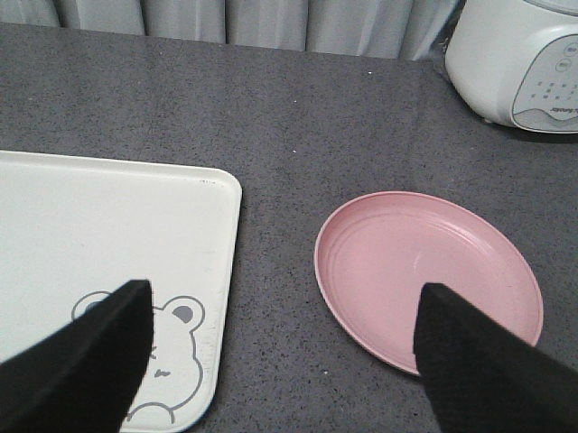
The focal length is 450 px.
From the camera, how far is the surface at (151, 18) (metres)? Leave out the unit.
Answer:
0.710
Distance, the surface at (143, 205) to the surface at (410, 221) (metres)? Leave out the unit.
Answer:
0.270
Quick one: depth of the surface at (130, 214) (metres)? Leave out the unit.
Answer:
0.439
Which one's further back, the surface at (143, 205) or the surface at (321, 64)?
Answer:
surface at (321, 64)
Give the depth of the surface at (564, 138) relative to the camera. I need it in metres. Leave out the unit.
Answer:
0.616
